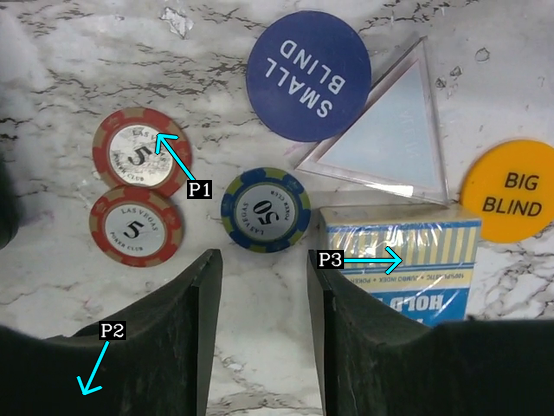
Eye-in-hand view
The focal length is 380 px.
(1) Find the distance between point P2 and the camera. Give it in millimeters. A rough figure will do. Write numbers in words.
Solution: forty-nine millimetres
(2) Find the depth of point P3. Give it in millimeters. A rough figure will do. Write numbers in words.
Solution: one hundred fifty-seven millimetres
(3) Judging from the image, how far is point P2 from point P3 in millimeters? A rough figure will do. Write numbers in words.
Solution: one hundred thirty-two millimetres
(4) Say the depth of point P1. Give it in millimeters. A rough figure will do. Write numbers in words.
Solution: one hundred fifty-three millimetres
